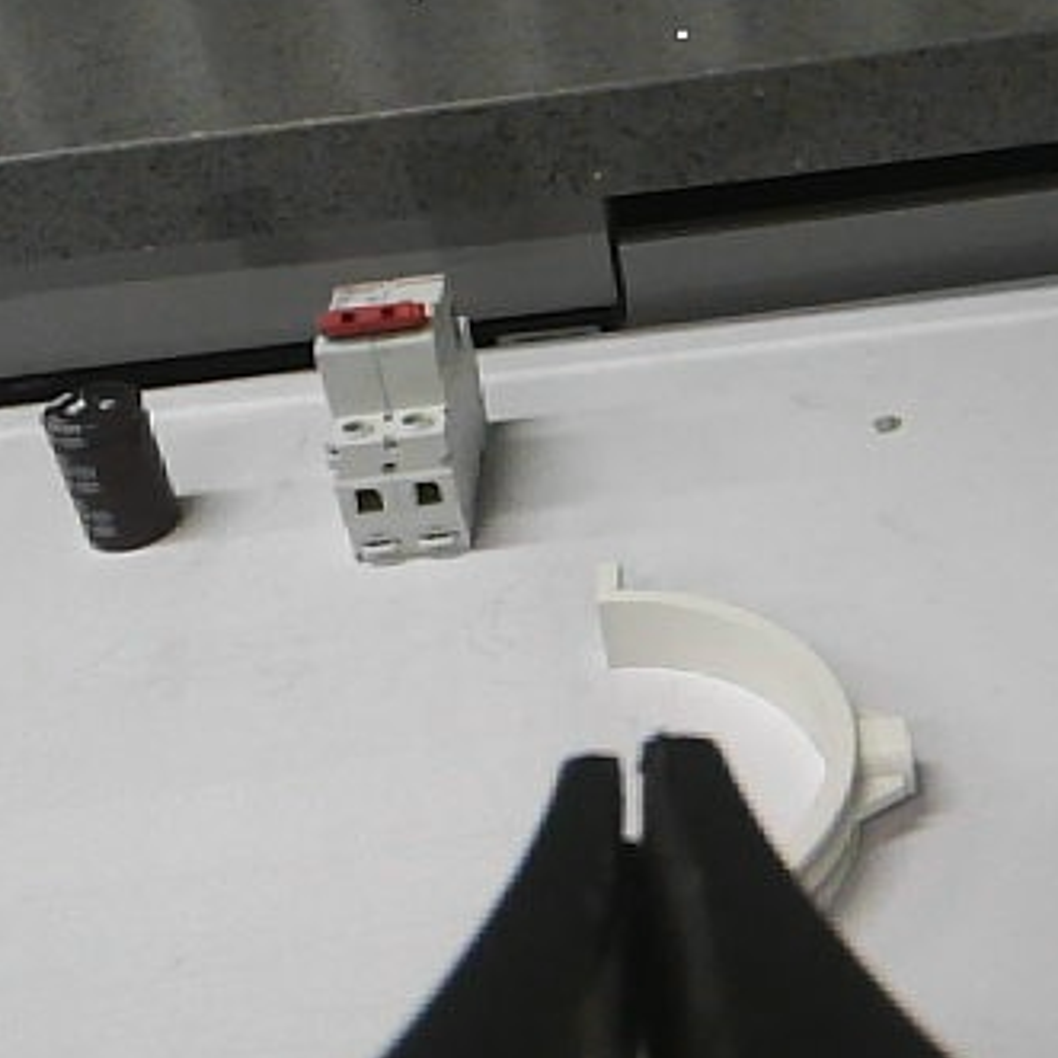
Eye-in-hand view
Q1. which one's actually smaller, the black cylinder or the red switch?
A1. the black cylinder

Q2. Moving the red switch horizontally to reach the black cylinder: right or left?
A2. left

